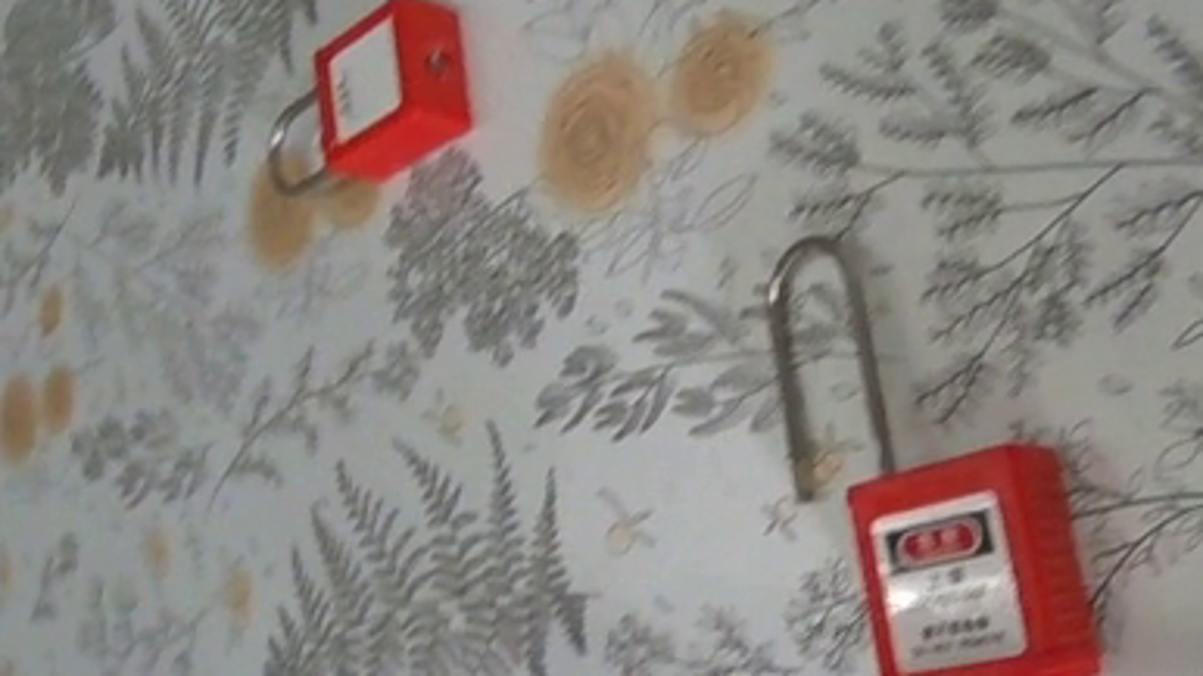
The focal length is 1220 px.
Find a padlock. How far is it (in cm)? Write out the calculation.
Pixel: (391, 91)
Edges: (330, 40), (404, 167)
Size in pixels = sqrt((404 - 330)**2 + (167 - 40)**2) = 147 px
True size ~ 4.3 cm
Depth = focal length * true size / size in pixels = 1220 * 4.3 / 147 = 35.7 cm
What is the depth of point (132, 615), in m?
0.46
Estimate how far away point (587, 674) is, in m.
0.31
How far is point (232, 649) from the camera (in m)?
0.42
